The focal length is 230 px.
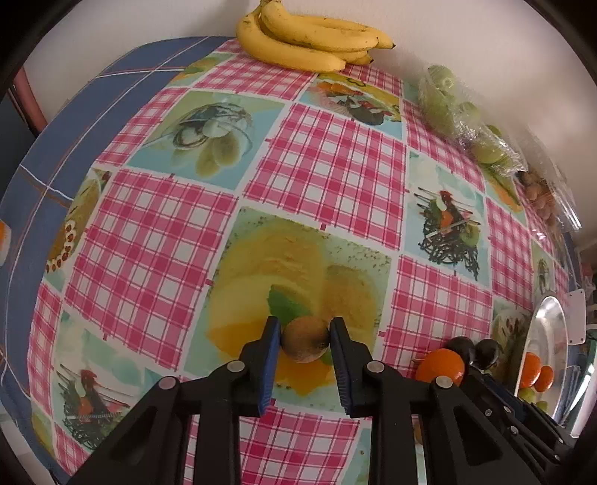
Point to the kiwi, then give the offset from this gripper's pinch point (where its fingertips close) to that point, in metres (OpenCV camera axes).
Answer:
(305,338), offset (0.002, 0.005, -0.016)

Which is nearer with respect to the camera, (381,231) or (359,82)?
(381,231)

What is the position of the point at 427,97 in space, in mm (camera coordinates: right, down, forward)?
(152, -201, 194)

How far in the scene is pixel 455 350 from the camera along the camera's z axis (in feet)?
0.43

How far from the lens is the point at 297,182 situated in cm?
16.2

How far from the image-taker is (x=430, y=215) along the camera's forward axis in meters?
0.18

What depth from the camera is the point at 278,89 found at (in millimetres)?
192

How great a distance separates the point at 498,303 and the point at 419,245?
0.393ft

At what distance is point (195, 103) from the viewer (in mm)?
172

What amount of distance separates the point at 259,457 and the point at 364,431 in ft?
0.24

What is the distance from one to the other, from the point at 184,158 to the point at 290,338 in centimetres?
15.6

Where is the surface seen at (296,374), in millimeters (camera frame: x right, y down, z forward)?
(-3, 67, 126)

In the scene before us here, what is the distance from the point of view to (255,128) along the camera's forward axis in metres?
0.17

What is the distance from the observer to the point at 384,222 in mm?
165

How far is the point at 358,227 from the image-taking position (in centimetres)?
16.0

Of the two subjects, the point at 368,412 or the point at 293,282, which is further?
the point at 293,282

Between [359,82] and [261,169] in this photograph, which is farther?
[359,82]

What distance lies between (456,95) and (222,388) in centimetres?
42.5
